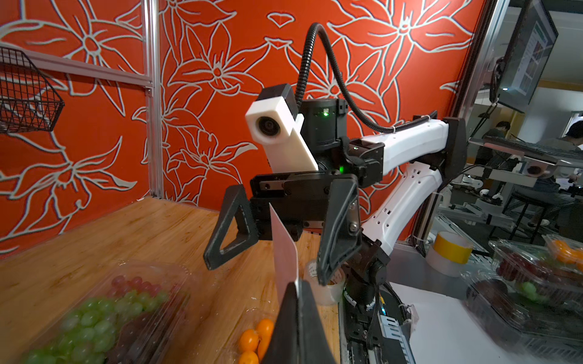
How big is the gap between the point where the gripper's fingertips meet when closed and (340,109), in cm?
17.9

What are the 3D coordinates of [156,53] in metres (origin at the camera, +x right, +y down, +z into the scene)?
(-0.483, -0.400, 0.708)

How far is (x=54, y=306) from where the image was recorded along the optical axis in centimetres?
35.7

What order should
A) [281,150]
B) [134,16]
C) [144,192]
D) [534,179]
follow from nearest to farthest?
[281,150], [534,179], [134,16], [144,192]

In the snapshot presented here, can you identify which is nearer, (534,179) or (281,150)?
(281,150)

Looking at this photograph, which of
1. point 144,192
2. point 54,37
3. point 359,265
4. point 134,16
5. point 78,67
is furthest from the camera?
point 144,192

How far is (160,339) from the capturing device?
28.1 cm

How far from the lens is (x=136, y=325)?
28.7 centimetres

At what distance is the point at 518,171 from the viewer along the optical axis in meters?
0.601

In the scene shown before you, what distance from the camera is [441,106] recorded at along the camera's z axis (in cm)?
64.1

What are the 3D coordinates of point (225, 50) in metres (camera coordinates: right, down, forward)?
(-0.236, -0.398, 0.690)

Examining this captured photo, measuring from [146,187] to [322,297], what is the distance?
77.1cm

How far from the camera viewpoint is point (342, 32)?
2.062 feet

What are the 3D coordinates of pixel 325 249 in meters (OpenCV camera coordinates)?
(0.022, 0.049, 0.148)

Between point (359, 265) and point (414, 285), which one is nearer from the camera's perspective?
point (359, 265)

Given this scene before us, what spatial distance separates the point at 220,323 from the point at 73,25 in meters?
0.736

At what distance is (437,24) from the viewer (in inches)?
23.17

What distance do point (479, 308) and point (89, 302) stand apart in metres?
0.741

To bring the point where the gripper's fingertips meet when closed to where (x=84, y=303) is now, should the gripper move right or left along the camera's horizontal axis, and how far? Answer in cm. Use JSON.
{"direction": "left", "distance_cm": 30.0}

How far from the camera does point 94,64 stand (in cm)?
55.4

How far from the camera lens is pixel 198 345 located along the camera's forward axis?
0.335 m

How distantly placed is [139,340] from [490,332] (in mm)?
652

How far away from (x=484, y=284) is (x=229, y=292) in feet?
1.935

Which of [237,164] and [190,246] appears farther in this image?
[237,164]

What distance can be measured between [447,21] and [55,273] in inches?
44.05

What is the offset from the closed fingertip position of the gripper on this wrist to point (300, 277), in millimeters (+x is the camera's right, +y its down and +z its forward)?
(14, 188, 420)

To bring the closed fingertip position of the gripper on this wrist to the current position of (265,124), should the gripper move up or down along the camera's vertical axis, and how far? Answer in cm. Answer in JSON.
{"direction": "up", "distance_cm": 9.4}
